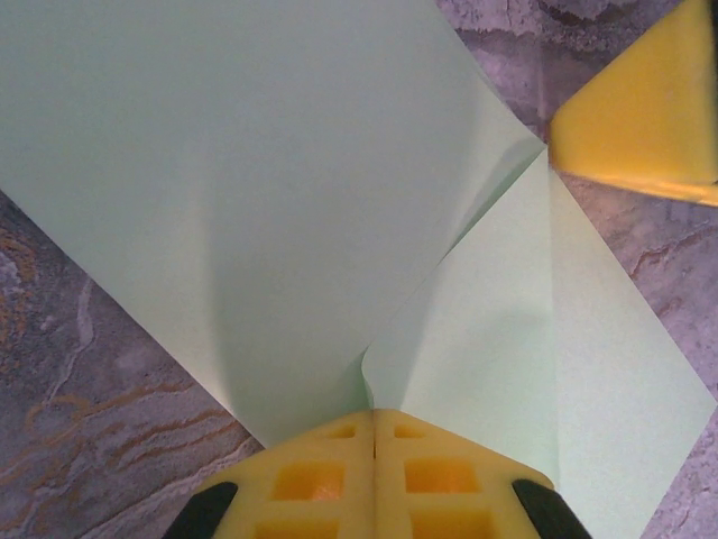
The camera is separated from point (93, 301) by 0.08 m.
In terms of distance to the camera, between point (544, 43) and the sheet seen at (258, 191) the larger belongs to point (544, 43).
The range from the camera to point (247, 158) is 0.09 m.
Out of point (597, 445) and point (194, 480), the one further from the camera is point (597, 445).
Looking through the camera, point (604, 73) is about 0.10 m away.
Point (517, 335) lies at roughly 0.11 m from the camera.
